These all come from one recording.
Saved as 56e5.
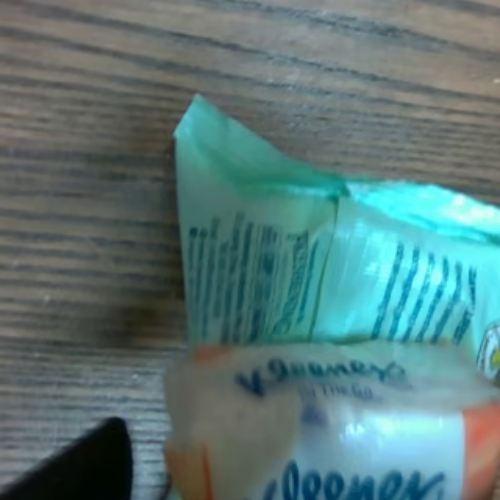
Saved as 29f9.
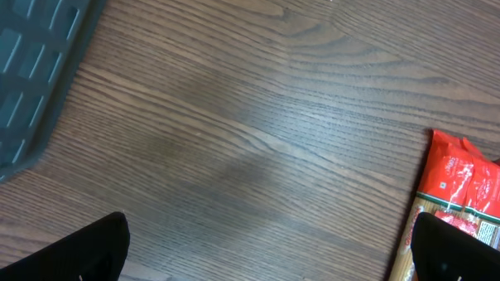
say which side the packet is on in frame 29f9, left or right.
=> Right.
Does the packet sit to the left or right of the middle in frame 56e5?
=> Right.
